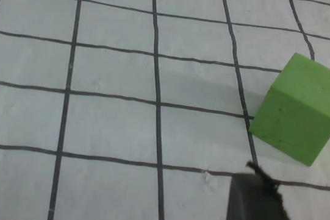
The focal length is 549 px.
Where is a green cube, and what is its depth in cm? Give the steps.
Position in the image: (303, 108)
Edge pixels: (279, 149), (326, 67)
Span in pixels = √((326 − 279)² + (149 − 67)²) = 95 px
Real span ≈ 4.9 cm
Depth = focal length × real span / span in pixels = 549 × 4.9 / 95 = 28.3 cm
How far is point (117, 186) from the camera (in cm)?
25.9
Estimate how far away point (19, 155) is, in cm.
26.3
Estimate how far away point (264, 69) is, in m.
0.337
